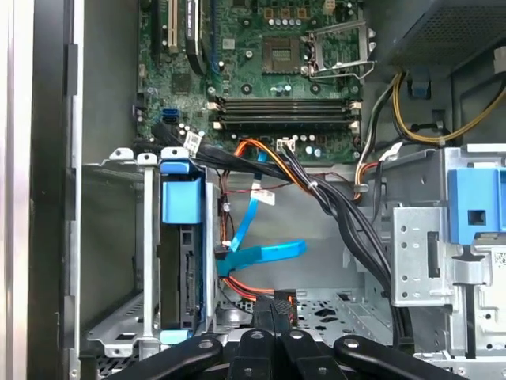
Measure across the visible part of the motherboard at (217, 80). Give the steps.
Physical size ≈ 24.2 cm
Endpoints: (138, 80), (360, 82)
Apparent size = √((360 - 138)² + (82 - 80)²) = 222 px
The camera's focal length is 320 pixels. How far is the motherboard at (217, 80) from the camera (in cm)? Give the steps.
Distance from the camera = focal length · physical size / apparent size = 320 · 24.2 / 222 = 34.9 cm
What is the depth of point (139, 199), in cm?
35.2
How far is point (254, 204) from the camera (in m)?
0.287
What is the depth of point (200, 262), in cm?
21.0
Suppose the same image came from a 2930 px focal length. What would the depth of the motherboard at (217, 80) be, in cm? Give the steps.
Distance from the camera = focal length · physical size / apparent size = 2930 · 24.2 / 222 = 319.4 cm
